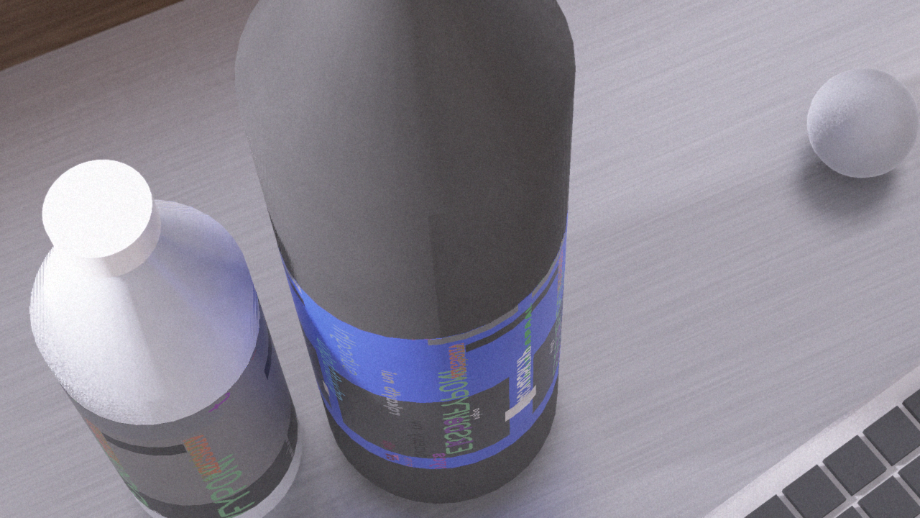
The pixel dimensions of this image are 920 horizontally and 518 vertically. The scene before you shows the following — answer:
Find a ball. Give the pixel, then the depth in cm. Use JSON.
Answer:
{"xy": [863, 122], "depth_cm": 65.4}

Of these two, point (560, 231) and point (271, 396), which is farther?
point (271, 396)

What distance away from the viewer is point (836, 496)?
61.5 cm

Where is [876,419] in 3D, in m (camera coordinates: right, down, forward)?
(0.152, 0.059, 0.630)

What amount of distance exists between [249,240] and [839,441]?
24.0 cm

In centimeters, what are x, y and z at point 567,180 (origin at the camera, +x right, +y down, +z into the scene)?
(3.0, -2.2, 48.0)

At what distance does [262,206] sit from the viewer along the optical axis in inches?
27.22

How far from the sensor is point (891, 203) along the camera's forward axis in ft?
2.242

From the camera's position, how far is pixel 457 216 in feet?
1.412

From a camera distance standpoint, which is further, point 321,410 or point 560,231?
point 321,410

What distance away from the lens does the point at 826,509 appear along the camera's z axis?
61.3 cm

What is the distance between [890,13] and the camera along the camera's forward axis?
0.722 meters

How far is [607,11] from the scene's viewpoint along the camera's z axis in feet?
2.382

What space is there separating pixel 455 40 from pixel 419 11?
1.3 centimetres

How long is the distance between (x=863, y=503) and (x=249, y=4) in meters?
0.326

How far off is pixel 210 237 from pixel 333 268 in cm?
6.6

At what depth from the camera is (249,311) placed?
0.522m

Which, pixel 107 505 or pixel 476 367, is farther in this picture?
pixel 107 505
